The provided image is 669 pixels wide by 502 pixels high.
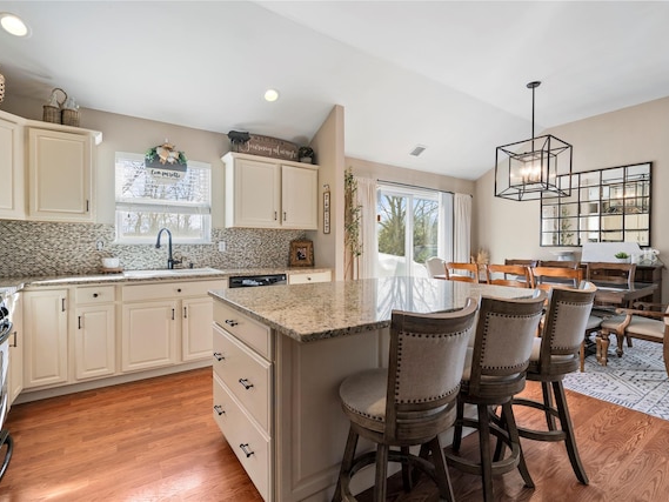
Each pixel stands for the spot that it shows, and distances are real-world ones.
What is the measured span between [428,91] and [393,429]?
397cm

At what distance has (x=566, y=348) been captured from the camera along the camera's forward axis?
161 centimetres

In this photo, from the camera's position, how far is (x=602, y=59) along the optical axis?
3.56m

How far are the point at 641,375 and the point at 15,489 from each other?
4.53 metres

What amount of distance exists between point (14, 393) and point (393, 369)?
2.81m

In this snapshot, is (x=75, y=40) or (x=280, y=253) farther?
(x=280, y=253)

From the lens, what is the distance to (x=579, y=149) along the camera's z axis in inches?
202

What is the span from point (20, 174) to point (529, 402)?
3.97 metres

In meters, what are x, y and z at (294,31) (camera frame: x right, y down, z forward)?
(-0.35, -1.92, 2.94)

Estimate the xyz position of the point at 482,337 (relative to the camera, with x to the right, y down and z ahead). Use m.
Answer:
(0.61, 0.36, 1.36)

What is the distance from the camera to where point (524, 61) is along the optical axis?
354 centimetres

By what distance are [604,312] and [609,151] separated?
8.99ft

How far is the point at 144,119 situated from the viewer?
350 cm

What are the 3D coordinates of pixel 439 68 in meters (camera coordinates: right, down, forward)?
(1.14, -1.98, 3.63)

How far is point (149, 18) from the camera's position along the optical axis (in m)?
2.60

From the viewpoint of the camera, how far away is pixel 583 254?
4.89 metres

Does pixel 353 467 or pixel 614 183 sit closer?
pixel 353 467

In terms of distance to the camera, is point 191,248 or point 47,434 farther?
point 191,248

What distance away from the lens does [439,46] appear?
3209 millimetres

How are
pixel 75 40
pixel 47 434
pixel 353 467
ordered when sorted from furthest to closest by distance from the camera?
pixel 75 40 → pixel 47 434 → pixel 353 467

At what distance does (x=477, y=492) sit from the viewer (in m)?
1.63

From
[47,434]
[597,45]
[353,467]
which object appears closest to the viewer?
[353,467]

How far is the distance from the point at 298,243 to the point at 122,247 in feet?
6.19
